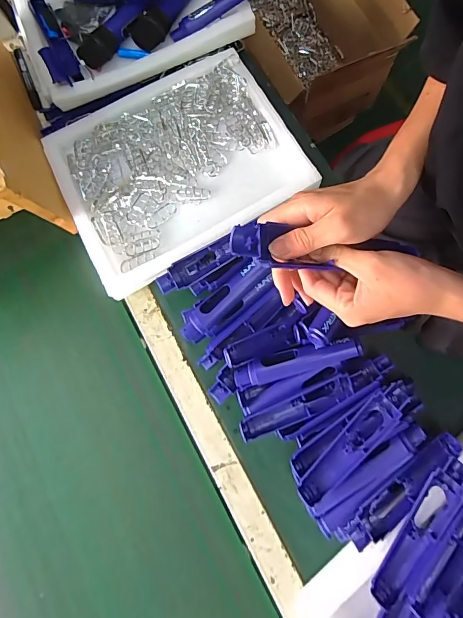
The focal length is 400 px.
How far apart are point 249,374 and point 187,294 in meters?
0.147

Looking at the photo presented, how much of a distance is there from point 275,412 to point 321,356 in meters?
0.094

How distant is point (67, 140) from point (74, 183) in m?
0.078

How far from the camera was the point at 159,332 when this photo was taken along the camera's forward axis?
63.7 centimetres

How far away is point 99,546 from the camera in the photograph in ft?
2.120

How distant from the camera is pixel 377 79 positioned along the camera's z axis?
0.894 metres

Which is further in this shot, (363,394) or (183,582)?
(183,582)

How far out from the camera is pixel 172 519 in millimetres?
642

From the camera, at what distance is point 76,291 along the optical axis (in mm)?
654

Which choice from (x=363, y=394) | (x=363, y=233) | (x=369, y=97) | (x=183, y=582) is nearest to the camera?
(x=363, y=233)

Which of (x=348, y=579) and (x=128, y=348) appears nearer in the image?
(x=348, y=579)

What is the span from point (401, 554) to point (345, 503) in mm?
76

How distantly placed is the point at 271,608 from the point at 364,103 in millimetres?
1052

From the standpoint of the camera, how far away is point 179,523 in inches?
25.11

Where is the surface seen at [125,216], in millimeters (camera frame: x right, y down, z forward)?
(-160, -150, 612)

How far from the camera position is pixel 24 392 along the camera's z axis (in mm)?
657

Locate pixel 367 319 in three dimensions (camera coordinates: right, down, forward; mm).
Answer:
(116, 2, 350)

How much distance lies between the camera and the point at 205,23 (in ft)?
1.835

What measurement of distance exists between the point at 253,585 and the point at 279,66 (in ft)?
2.905

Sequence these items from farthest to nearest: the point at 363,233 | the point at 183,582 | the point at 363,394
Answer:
the point at 183,582 > the point at 363,394 > the point at 363,233

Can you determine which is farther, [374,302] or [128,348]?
[128,348]

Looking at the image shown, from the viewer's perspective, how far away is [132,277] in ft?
1.946

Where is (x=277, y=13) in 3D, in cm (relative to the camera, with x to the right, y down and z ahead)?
(13.6, -89.2, 102.1)
